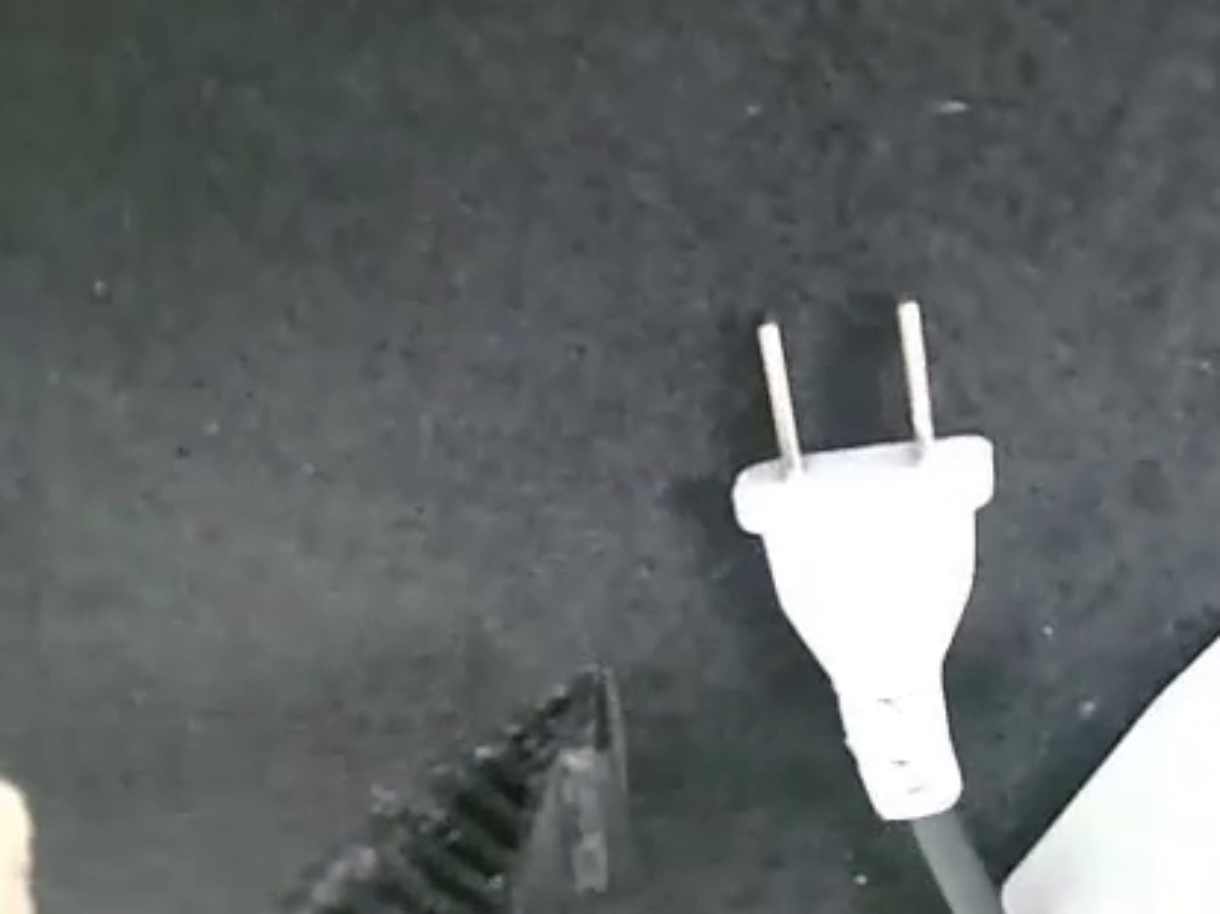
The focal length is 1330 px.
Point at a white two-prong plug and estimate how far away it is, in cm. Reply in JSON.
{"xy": [870, 526], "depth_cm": 12.8}
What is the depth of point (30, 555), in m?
0.132
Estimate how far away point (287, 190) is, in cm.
11.9
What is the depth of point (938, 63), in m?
0.121
